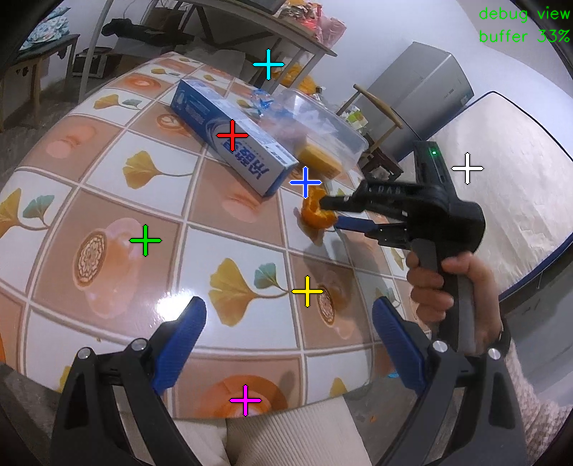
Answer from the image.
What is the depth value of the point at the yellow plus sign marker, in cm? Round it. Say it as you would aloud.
twenty centimetres
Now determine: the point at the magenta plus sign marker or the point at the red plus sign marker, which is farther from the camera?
the point at the red plus sign marker
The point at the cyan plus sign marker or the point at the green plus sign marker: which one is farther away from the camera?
the point at the cyan plus sign marker
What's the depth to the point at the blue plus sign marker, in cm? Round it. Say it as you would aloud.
thirty-two centimetres
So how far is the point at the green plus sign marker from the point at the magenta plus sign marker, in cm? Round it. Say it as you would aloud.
thirteen centimetres
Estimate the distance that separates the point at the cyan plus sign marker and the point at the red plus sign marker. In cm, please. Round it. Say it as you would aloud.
one hundred seventy-three centimetres
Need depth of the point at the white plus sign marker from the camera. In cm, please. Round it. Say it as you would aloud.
one hundred twenty centimetres
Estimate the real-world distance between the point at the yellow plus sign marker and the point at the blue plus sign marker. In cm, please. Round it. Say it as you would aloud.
eighteen centimetres
